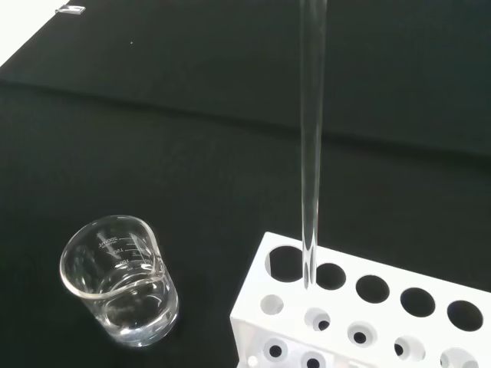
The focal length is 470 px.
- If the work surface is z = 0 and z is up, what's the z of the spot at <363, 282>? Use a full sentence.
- Measured up from the work surface, the spot at <363, 282> is at 8.1 cm.
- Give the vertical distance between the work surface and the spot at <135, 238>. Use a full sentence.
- Measured up from the work surface, the spot at <135, 238> is at 7.4 cm.
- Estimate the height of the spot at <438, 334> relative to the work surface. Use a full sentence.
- Measured up from the work surface, the spot at <438, 334> is at 8.4 cm.
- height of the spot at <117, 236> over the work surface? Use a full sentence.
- Measured up from the work surface, the spot at <117, 236> is at 7.7 cm.
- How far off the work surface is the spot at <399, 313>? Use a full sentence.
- The spot at <399, 313> is 8.6 cm above the work surface.
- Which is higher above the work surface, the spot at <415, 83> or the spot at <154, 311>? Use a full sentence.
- The one that's higher is the spot at <154, 311>.
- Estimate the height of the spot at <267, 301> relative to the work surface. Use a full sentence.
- Relative to the work surface, the height of the spot at <267, 301> is 8.4 cm.
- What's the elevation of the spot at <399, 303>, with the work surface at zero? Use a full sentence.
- The spot at <399, 303> is 8.6 cm above the work surface.
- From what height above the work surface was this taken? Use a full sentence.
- The lens's height over the work surface is 37.7 cm.
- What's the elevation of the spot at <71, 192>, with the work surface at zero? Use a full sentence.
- Relative to the work surface, the height of the spot at <71, 192> is 0.0 cm.
